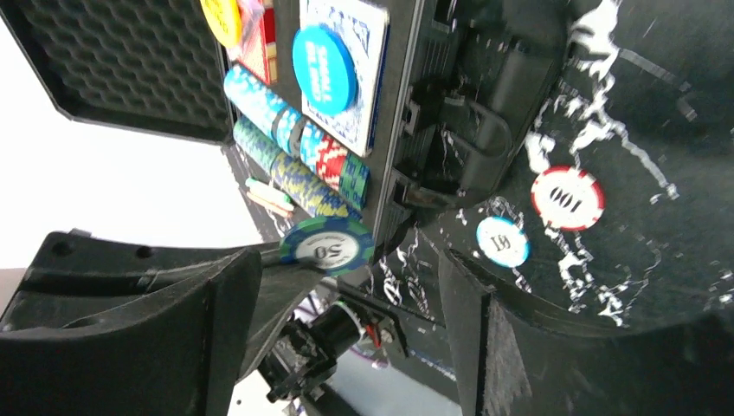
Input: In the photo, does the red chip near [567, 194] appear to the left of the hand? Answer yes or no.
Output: No.
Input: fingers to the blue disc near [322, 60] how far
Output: About 11.5cm.
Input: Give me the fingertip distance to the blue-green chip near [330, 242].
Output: About 1.2cm.
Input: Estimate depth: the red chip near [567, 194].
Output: About 21.2cm.
